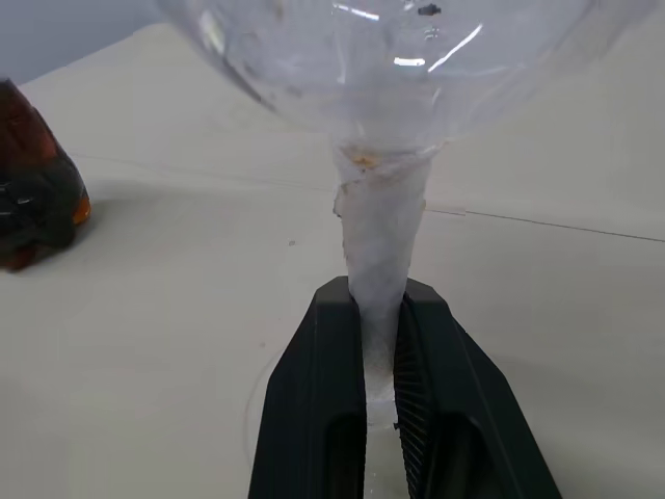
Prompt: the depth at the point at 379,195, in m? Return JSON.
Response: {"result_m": 0.068}

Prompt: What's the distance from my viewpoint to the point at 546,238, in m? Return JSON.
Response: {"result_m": 0.154}

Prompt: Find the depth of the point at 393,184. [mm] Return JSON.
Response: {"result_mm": 67}

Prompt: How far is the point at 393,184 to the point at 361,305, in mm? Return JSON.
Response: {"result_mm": 25}

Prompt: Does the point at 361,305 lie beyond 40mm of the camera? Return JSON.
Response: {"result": true}

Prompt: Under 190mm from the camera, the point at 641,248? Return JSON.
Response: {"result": true}

